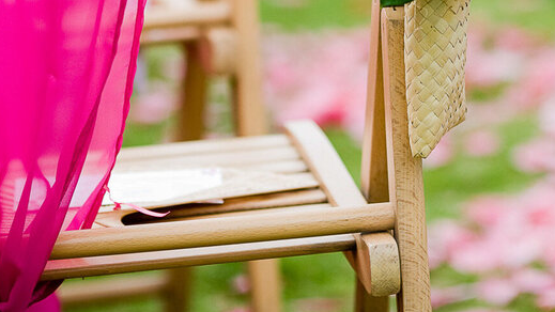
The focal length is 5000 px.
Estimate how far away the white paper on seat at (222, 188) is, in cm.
369.4
